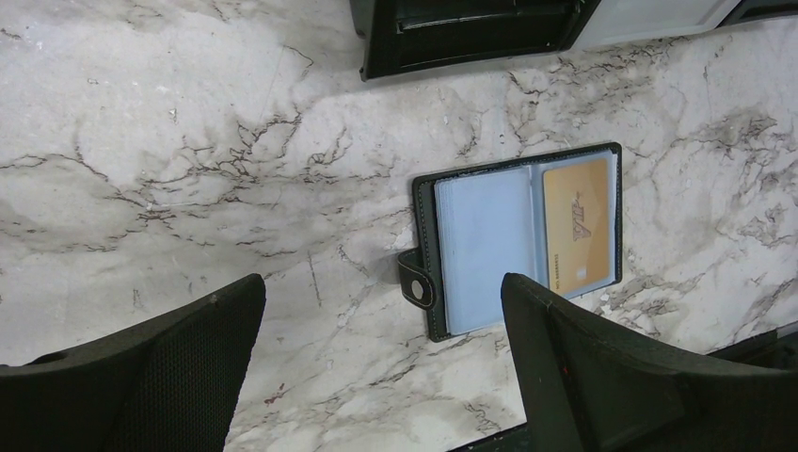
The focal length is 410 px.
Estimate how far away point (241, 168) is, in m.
0.197
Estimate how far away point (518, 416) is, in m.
0.298
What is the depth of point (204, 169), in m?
0.191
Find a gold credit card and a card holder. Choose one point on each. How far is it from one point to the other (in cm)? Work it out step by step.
Gold credit card: at (574, 184), depth ~ 26.4 cm
Card holder: at (474, 245), depth ~ 24.5 cm
Offset across the image ~ 7.9 cm
Depth offset = 26.4 - 24.5 = 1.9 cm
Distance = sqrt(offset across the image**2 + depth offset**2) = sqrt(7.9**2 + 1.9**2) = 8.1 cm
